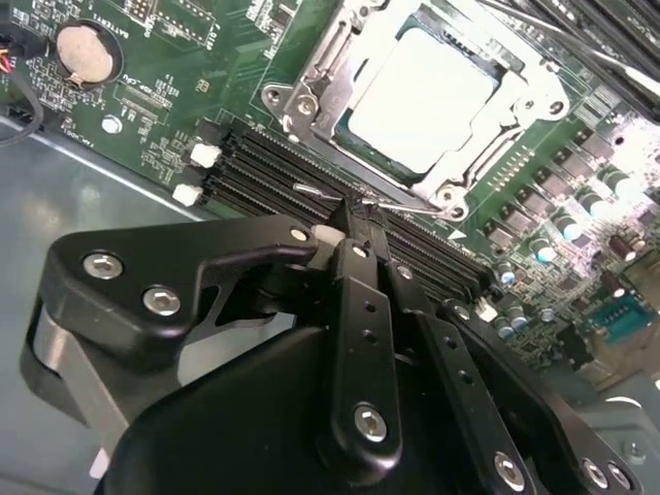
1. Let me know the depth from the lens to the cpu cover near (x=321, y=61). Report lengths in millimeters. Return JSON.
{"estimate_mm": 146}
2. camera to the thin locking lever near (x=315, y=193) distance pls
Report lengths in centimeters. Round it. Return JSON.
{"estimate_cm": 18}
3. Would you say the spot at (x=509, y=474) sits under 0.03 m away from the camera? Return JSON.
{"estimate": false}
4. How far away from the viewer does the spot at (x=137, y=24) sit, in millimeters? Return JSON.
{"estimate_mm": 147}
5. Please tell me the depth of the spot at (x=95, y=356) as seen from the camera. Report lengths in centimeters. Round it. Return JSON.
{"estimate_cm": 7}
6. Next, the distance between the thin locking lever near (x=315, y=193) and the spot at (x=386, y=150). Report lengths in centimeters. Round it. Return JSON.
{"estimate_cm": 4}
